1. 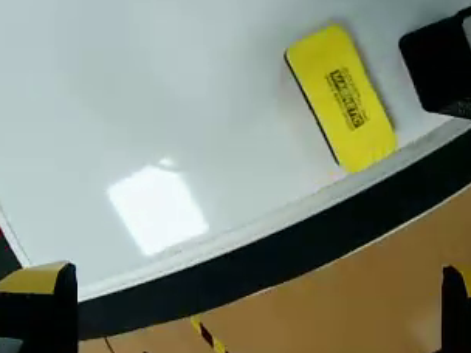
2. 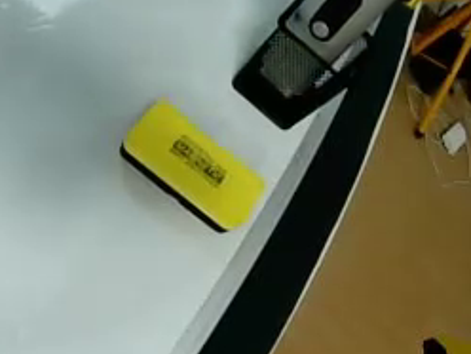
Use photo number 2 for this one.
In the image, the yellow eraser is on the left.
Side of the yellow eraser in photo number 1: right.
